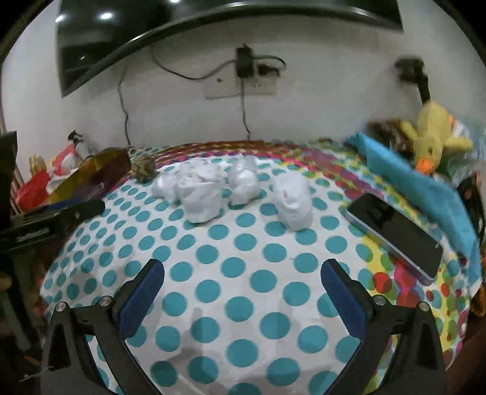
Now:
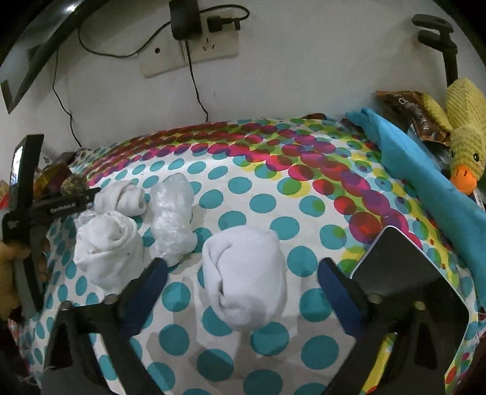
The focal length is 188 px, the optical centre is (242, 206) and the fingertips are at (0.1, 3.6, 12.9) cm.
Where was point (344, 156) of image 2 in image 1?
[342, 162]
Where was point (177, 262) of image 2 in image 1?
[246, 203]
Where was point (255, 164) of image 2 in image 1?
[287, 163]
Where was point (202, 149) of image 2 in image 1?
[249, 154]
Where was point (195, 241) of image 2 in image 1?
[259, 192]
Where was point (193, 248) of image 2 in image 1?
[257, 195]
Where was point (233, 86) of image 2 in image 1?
[270, 115]
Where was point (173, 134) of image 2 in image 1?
[223, 144]
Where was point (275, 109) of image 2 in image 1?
[298, 134]
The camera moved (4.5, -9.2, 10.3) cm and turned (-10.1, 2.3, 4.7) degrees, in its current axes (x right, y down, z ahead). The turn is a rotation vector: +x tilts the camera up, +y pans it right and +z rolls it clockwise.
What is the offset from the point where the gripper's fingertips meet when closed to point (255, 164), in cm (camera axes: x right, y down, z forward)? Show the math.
Match in image 1: (287, 163)
Lens distortion: small
Corrected for the turn = (287, 163) rotated by (10.1, -2.3, -4.7) degrees = (276, 123)
Parallax in y = 123 − 164 = -41 px
Pixels from centre = 123 − 206 = -83 px
Depth = (focal length × move down − pixels from centre × move ahead) / parallax = (188 × (-9.2) − (-83) × 10.3) / (-41) = (-1729.6 − (-854.9)) / (-41) = -874.7 / (-41) = 21.3 cm
Right of the camera ≈ 1.6 cm
Down from the camera ≈ -4.9 cm
Offset = (right, down, depth) − fingertips = (1.6, -4.9, 21.3) − (0.1, 3.6, 12.9) = (1.5, -8.5, 8.4) cm
Would closing now pinch that exact spot? no
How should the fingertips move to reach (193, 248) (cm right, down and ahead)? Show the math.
Match in image 1: (257, 195)
Lens distortion: small
Corrected for the turn = (257, 195) rotated by (10.1, -2.3, -4.7) degrees = (247, 160)
Parallax in y = 160 − 248 = -88 px
Pixels from centre = 160 − 206 = -46 px
Depth = (focal length × move down − pixels from centre × move ahead) / parallax = (188 × (-9.2) − (-46) × 10.3) / (-88) = (-1729.6 − (-473.8)) / (-88) = -1255.8 / (-88) = 14.3 cm
Right of the camera ≈ -3.9 cm
Down from the camera ≈ 3.3 cm
Offset = (right, down, depth) − fingertips = (-3.9, 3.3, 14.3) − (0.1, 3.6, 12.9) = (-4.0, -0.3, 1.4) cm
Would closing now pinch that exact spot? maybe
